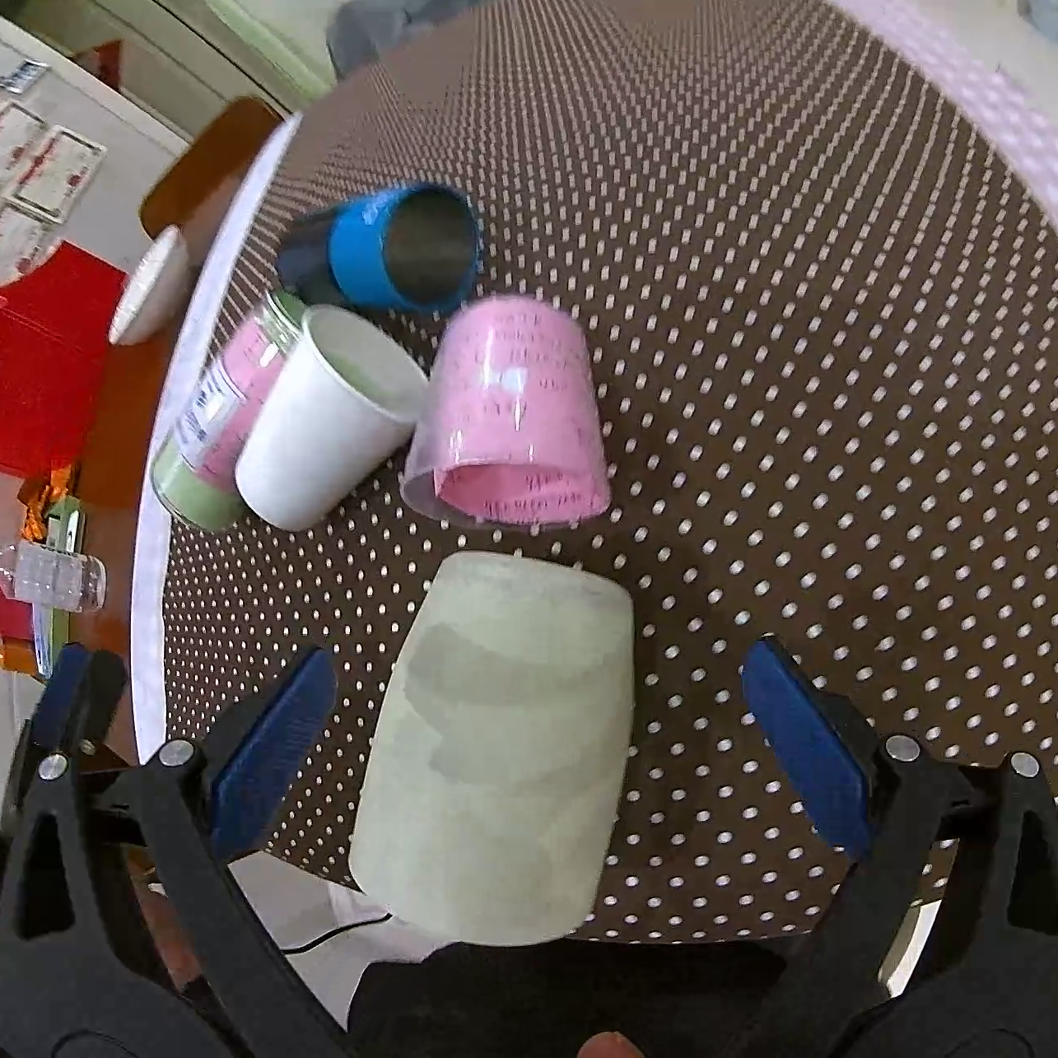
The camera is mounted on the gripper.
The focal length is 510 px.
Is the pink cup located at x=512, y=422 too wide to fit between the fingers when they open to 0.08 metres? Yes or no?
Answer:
no
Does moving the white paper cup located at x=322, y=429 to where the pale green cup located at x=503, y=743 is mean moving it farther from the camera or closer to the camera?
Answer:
closer
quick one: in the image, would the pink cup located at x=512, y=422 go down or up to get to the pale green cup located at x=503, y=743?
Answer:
down
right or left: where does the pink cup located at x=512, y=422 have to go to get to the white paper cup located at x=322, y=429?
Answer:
left
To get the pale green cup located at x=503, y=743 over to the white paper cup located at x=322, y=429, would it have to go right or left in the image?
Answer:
left
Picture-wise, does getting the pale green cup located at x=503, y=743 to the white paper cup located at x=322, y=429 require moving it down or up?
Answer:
up
